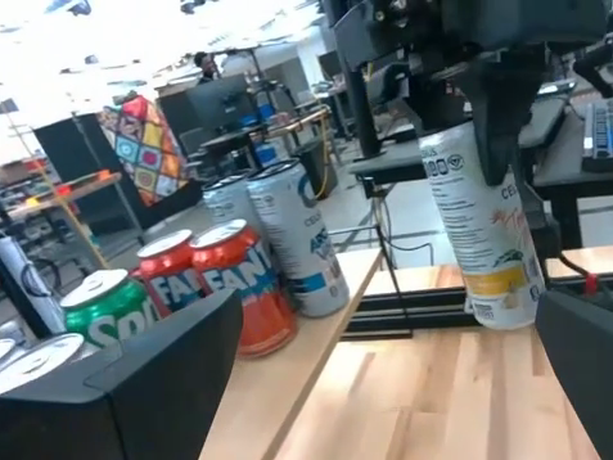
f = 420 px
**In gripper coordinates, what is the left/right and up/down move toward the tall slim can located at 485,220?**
7.9cm to the right, 3.2cm down

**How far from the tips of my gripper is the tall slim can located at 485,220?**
~19.5cm

